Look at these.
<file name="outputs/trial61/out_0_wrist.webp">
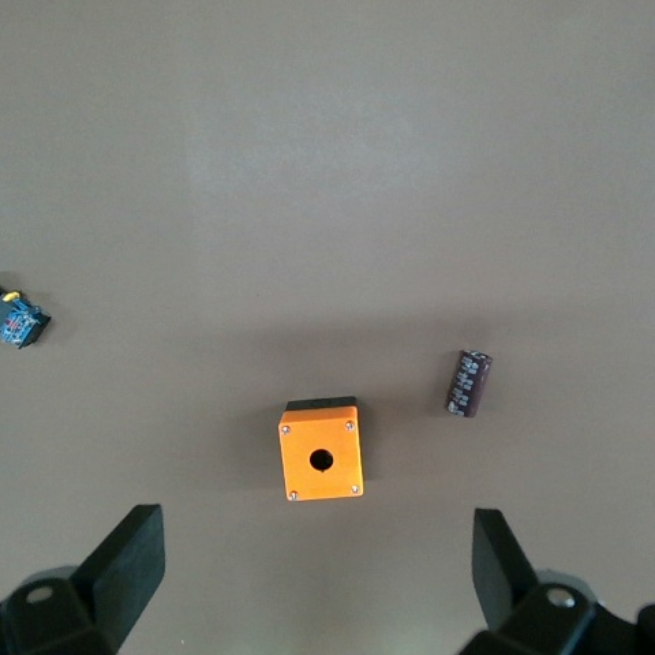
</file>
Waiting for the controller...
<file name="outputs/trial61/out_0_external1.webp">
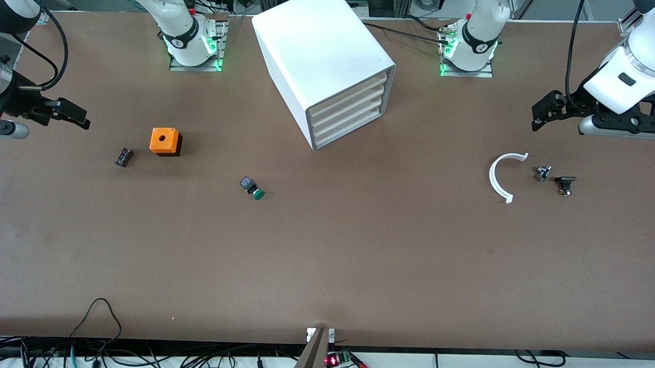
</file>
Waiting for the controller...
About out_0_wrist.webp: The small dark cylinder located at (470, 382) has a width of 32 mm.
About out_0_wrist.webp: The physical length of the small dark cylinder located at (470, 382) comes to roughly 66 mm.
